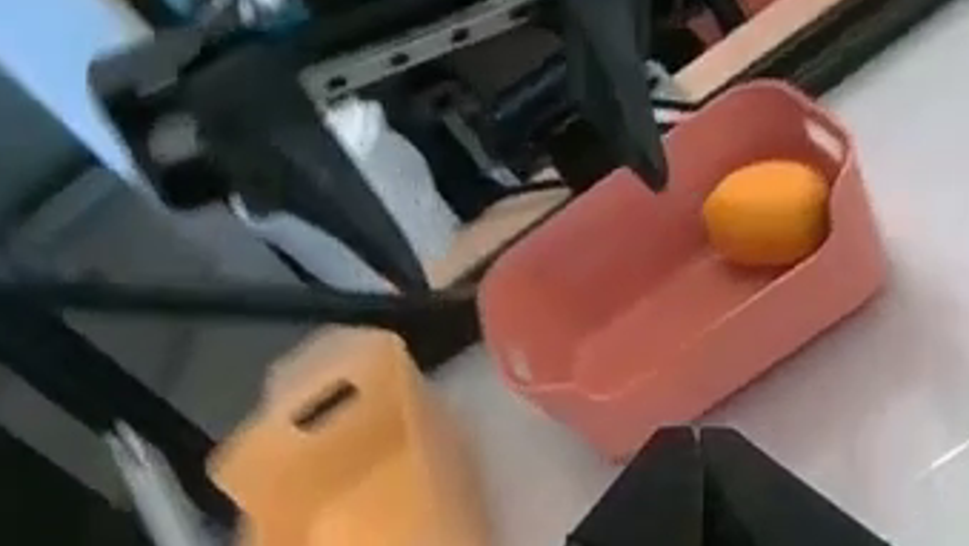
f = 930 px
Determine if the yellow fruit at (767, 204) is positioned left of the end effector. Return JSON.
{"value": false}

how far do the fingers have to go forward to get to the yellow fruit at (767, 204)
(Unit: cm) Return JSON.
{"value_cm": 38}

